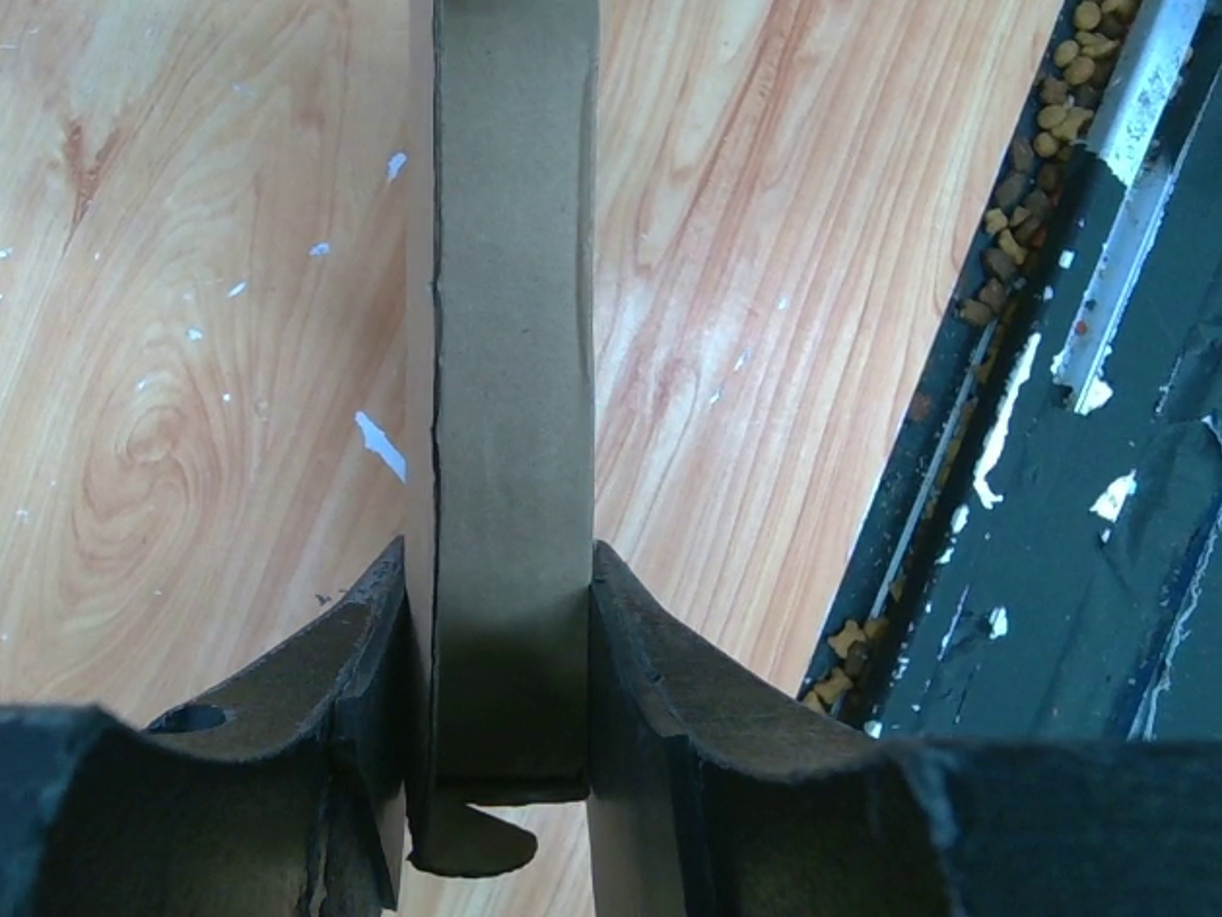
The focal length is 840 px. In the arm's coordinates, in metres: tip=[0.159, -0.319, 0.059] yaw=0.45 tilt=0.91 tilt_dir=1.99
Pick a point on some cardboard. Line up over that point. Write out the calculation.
Cardboard: at (504, 57)
Going straight down, the gripper lands at: (502, 556)
Gap right in the picture ~ -0.002 m
Gap up in the picture ~ 0.071 m
Picture right, in the arm's axes = (cos(yaw), sin(yaw)) = (cos(0.45), sin(0.45)) = (0.900, 0.435)
Picture up, in the arm's axes = (-sin(yaw), cos(yaw)) = (-0.435, 0.900)
Move = gap right * picture right + gap up * picture up = -0.002 * (0.900, 0.435) + 0.071 * (-0.435, 0.900) = (-0.033, 0.063) m
Goal = tip + move = (0.159, -0.319) + (-0.033, 0.063) = (0.126, -0.256) m
Length of the move = sqrt((-0.033)**2 + 0.063**2) = 0.071 m
Already lined up (within 0.02 m)? 0.071 >= 0.02, so no
